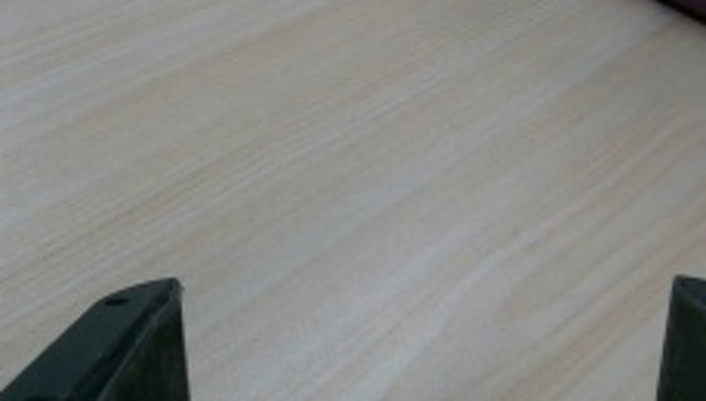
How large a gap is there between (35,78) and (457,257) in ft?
0.44

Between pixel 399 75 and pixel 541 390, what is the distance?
4.45 inches

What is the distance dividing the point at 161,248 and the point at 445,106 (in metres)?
0.10

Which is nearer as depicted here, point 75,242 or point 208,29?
point 75,242

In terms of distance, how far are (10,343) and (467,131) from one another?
137 mm

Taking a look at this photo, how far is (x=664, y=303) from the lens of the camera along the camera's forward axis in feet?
0.56

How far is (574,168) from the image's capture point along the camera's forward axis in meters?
0.20

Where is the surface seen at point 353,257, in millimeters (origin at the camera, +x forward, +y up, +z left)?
(172, -15, 0)

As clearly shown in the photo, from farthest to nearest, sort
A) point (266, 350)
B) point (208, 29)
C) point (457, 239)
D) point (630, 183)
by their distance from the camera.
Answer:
point (208, 29) > point (630, 183) > point (457, 239) > point (266, 350)

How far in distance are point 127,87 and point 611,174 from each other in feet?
0.48

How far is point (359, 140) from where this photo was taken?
0.20 m

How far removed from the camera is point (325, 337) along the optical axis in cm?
15.6

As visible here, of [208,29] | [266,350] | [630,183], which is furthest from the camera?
[208,29]

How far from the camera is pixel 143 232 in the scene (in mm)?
171

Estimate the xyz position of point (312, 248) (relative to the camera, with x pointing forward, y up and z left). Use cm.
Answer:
(17.3, -1.3, 1.0)

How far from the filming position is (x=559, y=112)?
0.22 m

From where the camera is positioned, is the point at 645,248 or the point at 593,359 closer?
the point at 593,359

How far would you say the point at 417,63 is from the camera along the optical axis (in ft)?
0.74

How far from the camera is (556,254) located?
179mm

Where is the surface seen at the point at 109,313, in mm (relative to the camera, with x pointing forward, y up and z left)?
(87, -15, 32)

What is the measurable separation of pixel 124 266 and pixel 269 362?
44 millimetres

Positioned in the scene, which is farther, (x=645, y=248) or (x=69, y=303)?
(x=645, y=248)

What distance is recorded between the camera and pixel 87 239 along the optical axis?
16.8 cm
